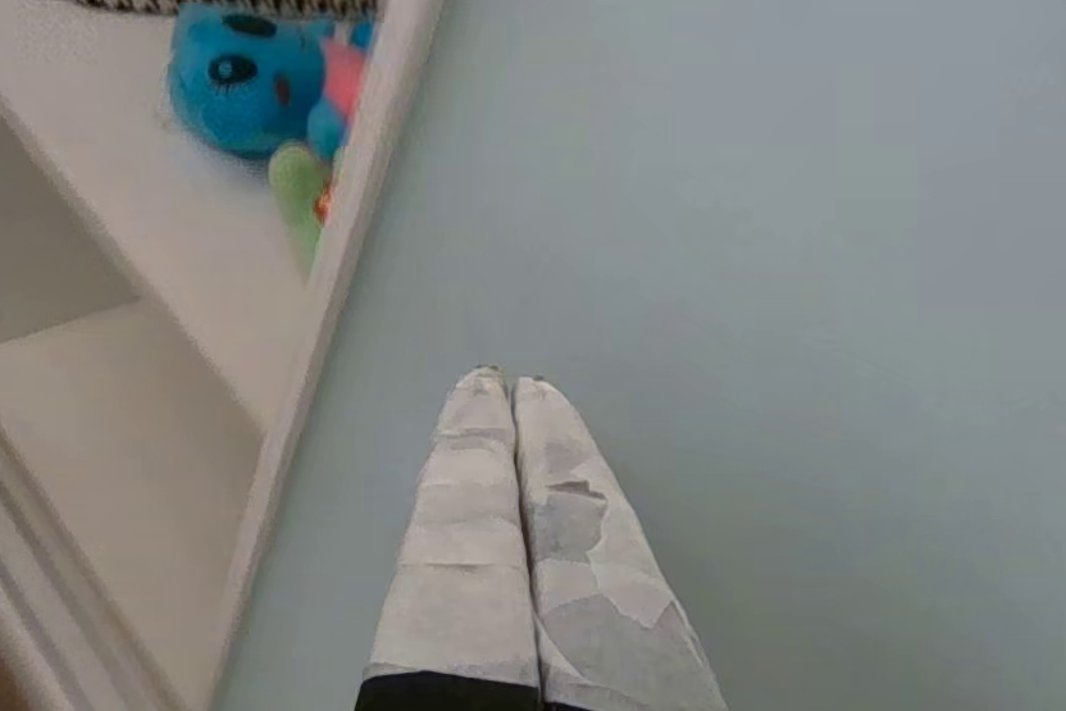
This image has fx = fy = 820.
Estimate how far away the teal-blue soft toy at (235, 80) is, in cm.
56.6
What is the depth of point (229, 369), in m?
0.492
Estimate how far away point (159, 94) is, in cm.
63.0
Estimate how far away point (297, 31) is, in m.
0.587
